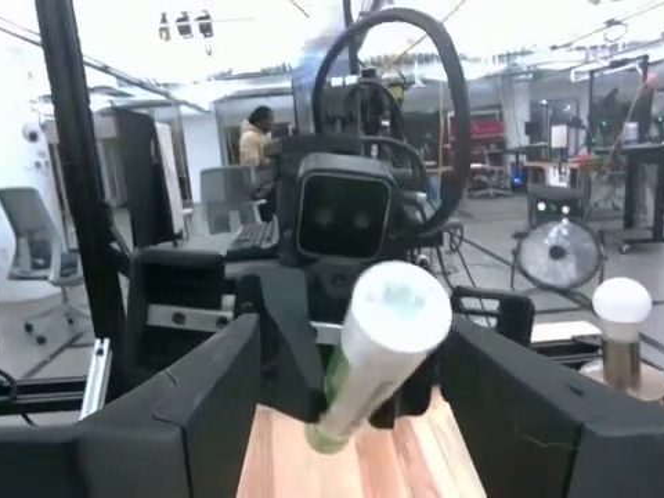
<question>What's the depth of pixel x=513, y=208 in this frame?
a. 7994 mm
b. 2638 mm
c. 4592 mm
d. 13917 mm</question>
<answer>c.</answer>
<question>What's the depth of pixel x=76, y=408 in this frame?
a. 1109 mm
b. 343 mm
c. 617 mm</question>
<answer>c.</answer>
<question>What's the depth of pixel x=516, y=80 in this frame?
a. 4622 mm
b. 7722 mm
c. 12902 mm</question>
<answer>a.</answer>
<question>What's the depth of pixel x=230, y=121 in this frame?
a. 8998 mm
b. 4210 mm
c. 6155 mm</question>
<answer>b.</answer>
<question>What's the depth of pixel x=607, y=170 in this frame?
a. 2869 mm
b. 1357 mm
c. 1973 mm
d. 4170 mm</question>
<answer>d.</answer>
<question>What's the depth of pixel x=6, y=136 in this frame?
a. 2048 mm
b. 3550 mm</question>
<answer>b.</answer>
